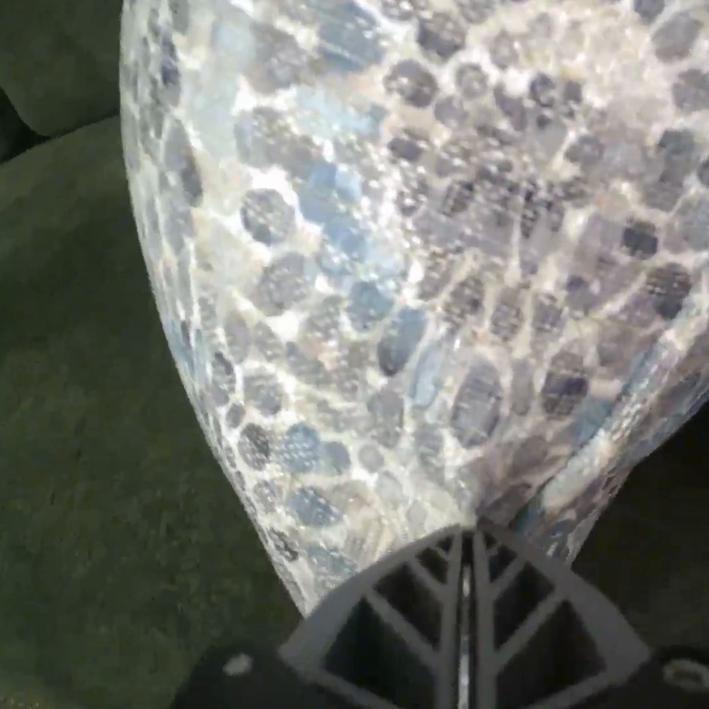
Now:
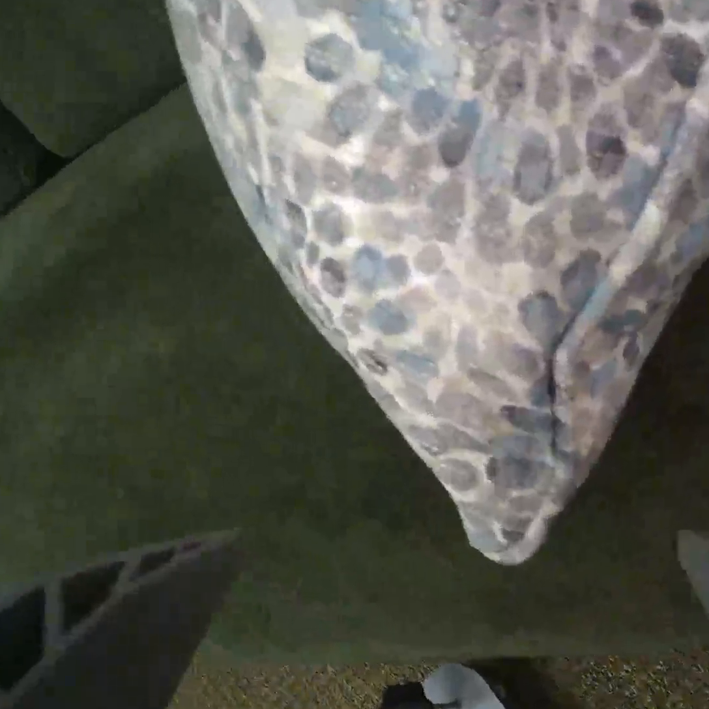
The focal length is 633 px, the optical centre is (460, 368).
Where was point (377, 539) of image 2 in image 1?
hidden
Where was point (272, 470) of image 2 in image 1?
[148, 577]
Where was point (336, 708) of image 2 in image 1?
out of view
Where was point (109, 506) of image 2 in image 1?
out of view
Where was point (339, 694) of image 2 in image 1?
out of view
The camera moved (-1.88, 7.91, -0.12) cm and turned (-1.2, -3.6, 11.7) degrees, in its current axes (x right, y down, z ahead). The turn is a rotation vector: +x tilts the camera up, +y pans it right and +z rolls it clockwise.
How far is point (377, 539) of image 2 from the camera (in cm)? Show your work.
Match in image 1: hidden, so can't triangulate
Depth by eye ≈ 30.4 cm
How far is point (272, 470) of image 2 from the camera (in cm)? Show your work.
Match in image 1: (148, 577)
Lens distortion: too large to triangulate
Depth by eye ≈ 33.7 cm
